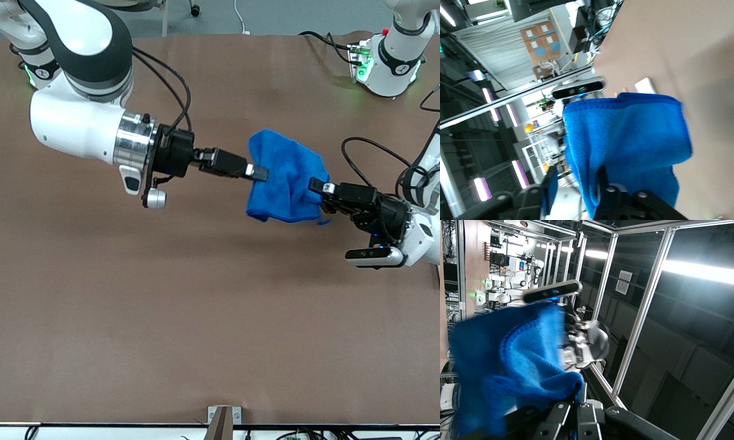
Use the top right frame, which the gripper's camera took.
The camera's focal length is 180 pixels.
1. How much do the fingers need to go left or right to get in line with the towel seen at column 633, row 138?
(A) right: 5 cm (B) left: 5 cm
A
2. What distance is the towel seen at column 633, row 138 from the camera at?
(A) 17 cm (B) 27 cm (C) 10 cm (D) 45 cm
A
3. What is the up/down distance the TCP must travel in the tool frame to align with the towel seen at column 633, row 138?
(A) up: 3 cm (B) down: 3 cm
A
